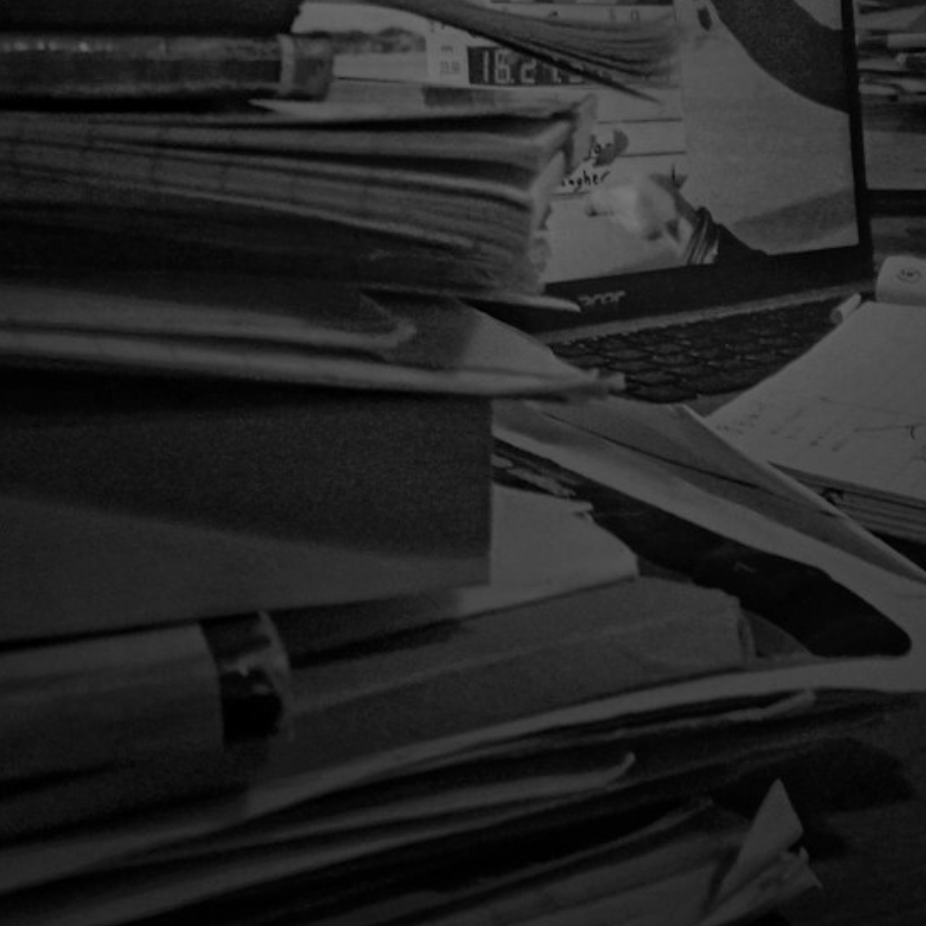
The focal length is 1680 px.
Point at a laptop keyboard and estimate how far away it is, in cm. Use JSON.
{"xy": [702, 349], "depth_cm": 69.5}
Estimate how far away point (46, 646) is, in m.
0.368
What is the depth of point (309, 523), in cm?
38.0
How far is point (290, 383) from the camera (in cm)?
37.7
